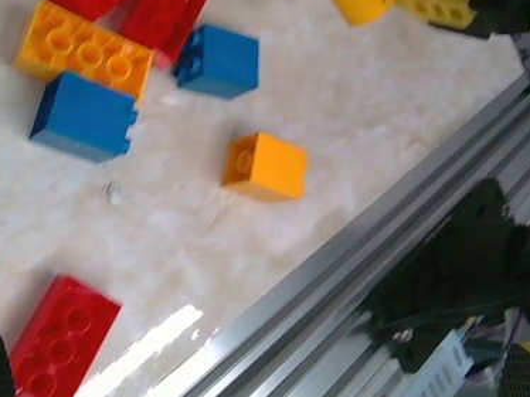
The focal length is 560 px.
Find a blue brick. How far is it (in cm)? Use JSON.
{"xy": [218, 63], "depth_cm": 31.8}
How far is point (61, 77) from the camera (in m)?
0.265
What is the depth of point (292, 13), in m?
0.400
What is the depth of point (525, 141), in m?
0.565
